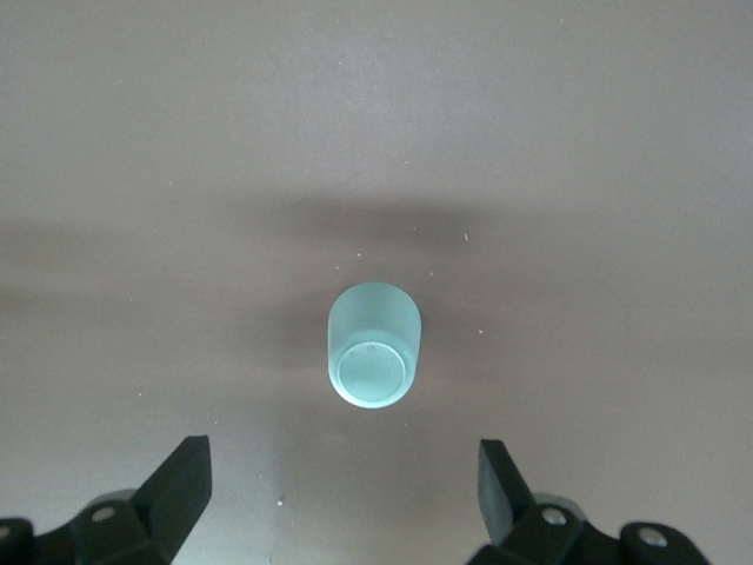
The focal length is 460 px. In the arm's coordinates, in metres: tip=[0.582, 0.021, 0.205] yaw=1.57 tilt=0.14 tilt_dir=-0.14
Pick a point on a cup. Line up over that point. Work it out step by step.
Cup: at (373, 346)
Spot straight below the gripper: (364, 321)
Error right in the image ≈ 0.006 m
Error up in the image ≈ -0.011 m
Image right, in the arm's axes = (cos(yaw), sin(yaw)) = (cos(1.57), sin(1.57)) = (0.001, 1.000)
Image up, in the arm's axes = (-sin(yaw), cos(yaw)) = (-1.000, 0.001)
Move = error right × image right + error up × image up = 0.006 × (0.001, 1.000) + (-0.011) × (-1.000, 0.001) = (0.011, 0.006) m
New position = tip + move = (0.582, 0.021) + (0.011, 0.006) = (0.593, 0.027) m
Distance to move = √(0.011² + 0.006²) = 0.013 m
Already lined up (within 0.02 m)? 0.013 < 0.02, so yes
